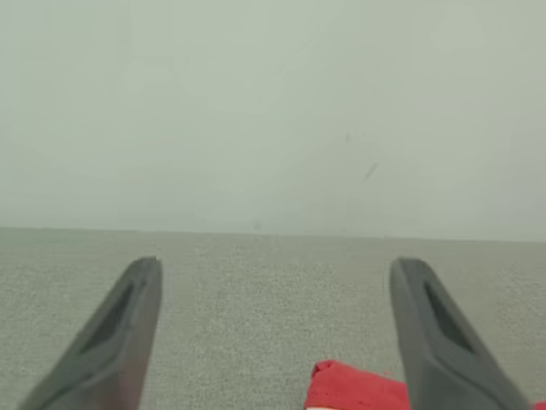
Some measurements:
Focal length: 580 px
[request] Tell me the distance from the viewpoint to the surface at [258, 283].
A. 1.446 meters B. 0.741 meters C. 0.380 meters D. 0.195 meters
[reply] C. 0.380 meters
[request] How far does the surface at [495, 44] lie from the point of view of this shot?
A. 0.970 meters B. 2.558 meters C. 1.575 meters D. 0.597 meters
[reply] D. 0.597 meters
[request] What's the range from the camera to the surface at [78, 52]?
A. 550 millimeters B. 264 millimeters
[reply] A. 550 millimeters
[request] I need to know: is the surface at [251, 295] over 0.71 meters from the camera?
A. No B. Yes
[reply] A. No
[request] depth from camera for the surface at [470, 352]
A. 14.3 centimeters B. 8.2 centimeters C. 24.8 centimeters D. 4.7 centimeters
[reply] B. 8.2 centimeters
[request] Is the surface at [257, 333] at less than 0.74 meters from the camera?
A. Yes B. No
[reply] A. Yes
